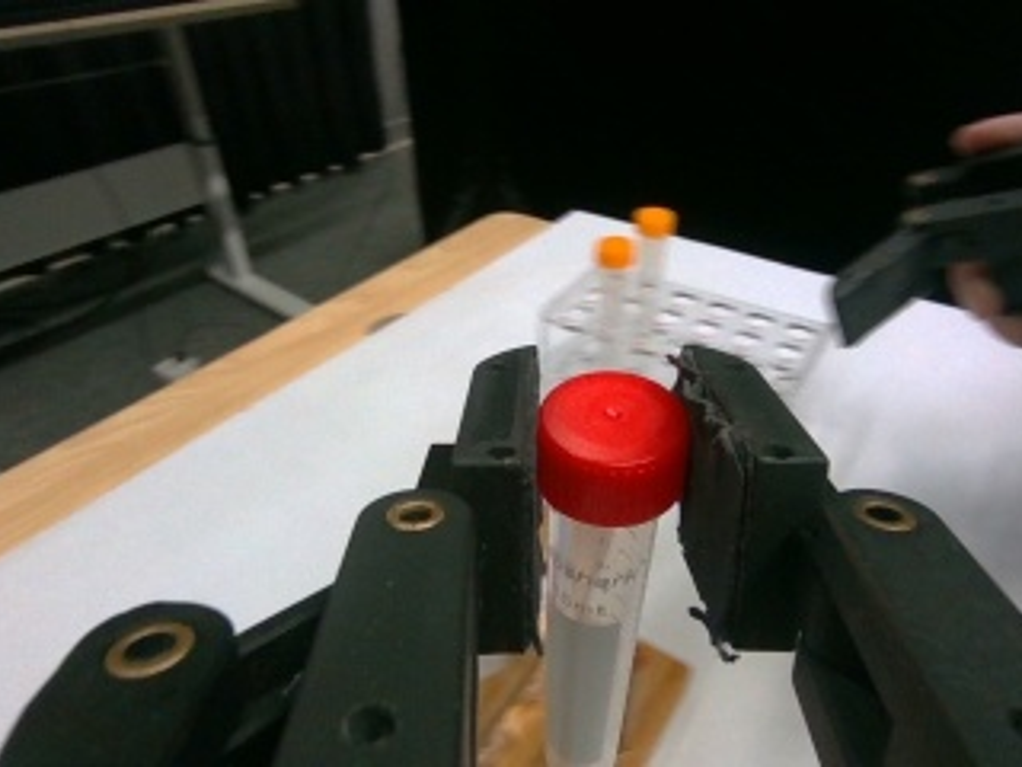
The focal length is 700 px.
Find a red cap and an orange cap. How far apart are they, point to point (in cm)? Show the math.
Red cap: at (611, 420), depth ≈ 9.0 cm
Orange cap: at (653, 215), depth ≈ 40.8 cm
Offset across the image ≈ 11.8 cm
Depth offset = 40.8 − 9.0 = 31.8 cm
Straight-line distance = √(offset across the image² + depth offset²) = √(11.8² + 31.8²) = 33.9 cm
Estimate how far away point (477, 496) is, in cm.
7.3
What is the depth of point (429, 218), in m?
1.68
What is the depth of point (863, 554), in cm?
6.1
